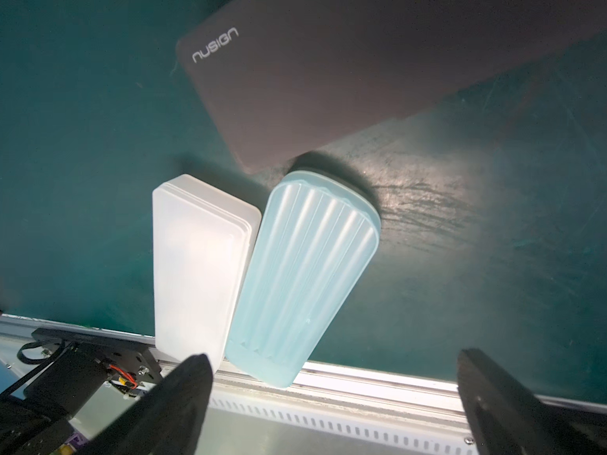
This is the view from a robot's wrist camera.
To center the pale blue ribbed case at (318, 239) on the tool axis, the gripper moves 0.8 cm left and 0.4 cm up.
Along the tool axis, the pale blue ribbed case sits beyond the tool tip by 8.6 cm.
